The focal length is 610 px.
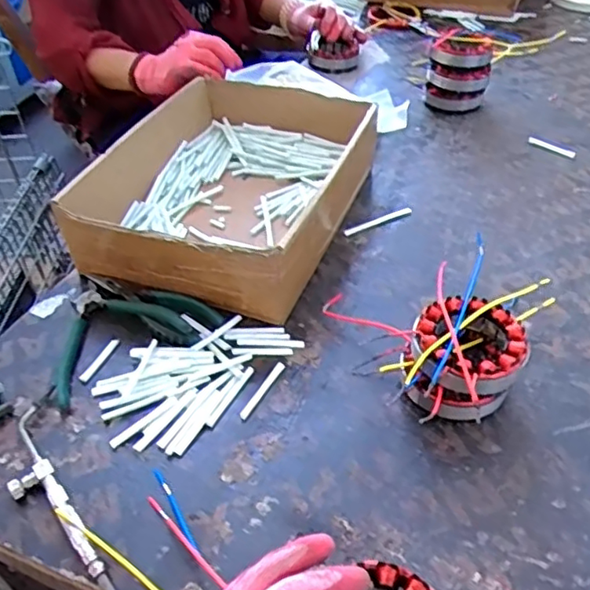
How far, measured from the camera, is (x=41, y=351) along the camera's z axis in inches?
22.12

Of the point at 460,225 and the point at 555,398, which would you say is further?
the point at 460,225

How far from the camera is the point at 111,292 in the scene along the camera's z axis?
1.946 ft

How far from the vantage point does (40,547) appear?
42.3 centimetres

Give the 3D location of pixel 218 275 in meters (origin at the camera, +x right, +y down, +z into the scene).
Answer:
(-0.069, -0.017, 0.551)

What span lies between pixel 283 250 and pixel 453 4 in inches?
34.51

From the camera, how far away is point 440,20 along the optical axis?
1.129 meters

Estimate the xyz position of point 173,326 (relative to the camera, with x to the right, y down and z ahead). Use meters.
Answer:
(-0.109, 0.029, 0.547)

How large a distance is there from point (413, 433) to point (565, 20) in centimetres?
96.1

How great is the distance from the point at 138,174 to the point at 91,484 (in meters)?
0.371

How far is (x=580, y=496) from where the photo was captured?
1.438 ft

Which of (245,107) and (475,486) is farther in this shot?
(245,107)

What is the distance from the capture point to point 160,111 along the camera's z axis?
70.2 centimetres

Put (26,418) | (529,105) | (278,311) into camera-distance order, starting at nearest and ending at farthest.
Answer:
(26,418), (278,311), (529,105)

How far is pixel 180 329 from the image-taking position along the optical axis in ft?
1.772

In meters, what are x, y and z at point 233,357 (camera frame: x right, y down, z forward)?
(-0.054, 0.054, 0.531)

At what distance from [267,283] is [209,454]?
15.4 cm

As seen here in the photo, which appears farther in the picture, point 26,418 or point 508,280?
point 508,280

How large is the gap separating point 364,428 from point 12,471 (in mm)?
275

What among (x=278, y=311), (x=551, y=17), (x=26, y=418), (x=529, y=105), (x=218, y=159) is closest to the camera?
(x=26, y=418)

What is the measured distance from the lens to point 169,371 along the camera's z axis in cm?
52.0

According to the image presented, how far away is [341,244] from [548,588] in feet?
1.238

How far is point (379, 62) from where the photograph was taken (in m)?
1.012
